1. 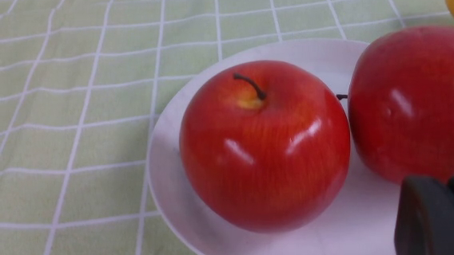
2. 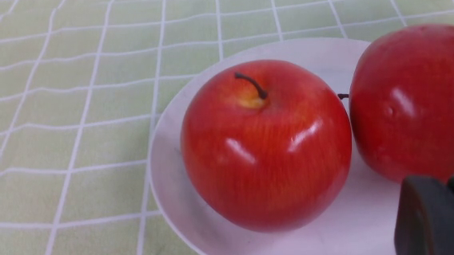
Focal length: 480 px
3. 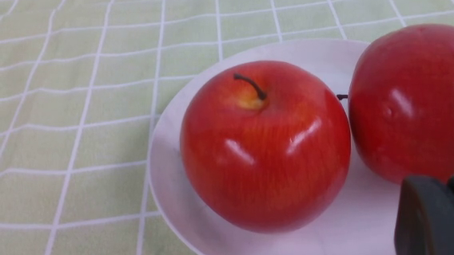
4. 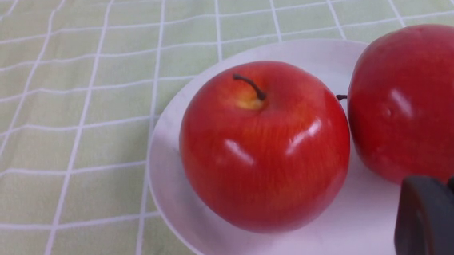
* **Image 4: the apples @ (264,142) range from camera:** 20.0 centimeters
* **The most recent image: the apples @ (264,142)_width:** 7.8 centimeters
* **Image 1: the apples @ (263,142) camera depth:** 19.9 centimeters
